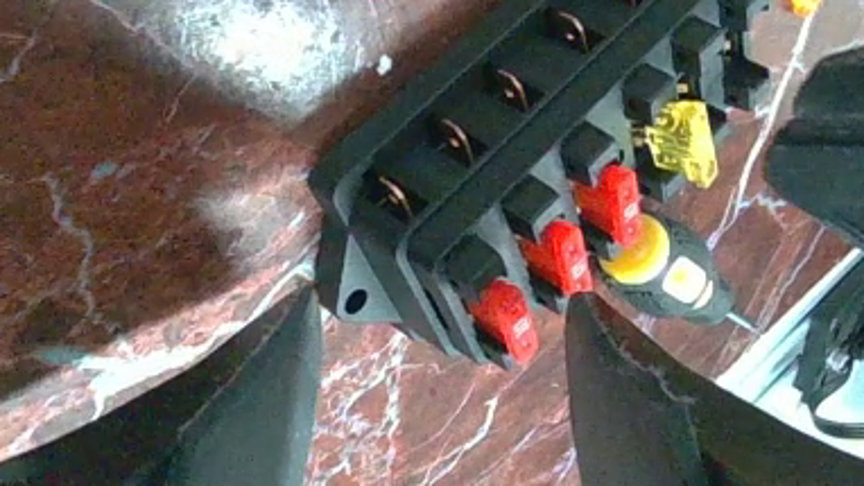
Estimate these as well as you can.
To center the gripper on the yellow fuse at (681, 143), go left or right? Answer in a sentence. Measured against the claw, the yellow fuse at (681, 143) lies right.
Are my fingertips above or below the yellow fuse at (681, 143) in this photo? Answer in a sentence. The fingertips appear below the yellow fuse at (681, 143) in the photo.
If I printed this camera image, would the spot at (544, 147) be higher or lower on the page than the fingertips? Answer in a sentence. The spot at (544, 147) is higher in the camera image.
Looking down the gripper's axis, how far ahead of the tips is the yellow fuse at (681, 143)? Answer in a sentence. For the fingertips to be even with the yellow fuse at (681, 143), the arm must advance 3.1 centimeters.
